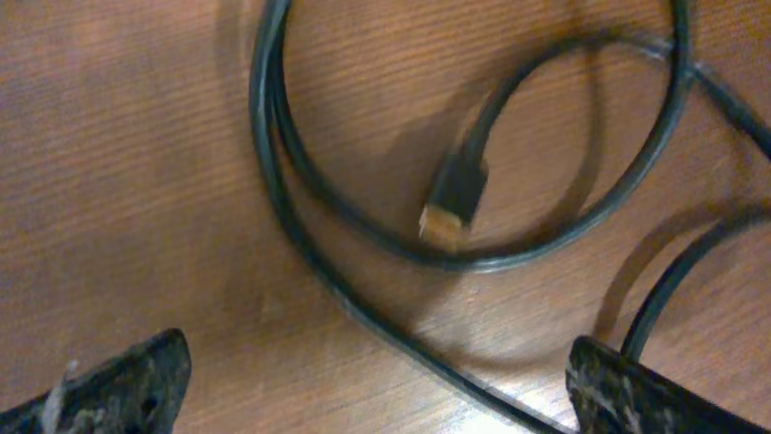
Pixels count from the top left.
> i need the depth for the small plug
Measure in meters. No need to be exact.
0.13 meters
> Is the small plug on the left or right of the gripper as seen in the photo?
Right
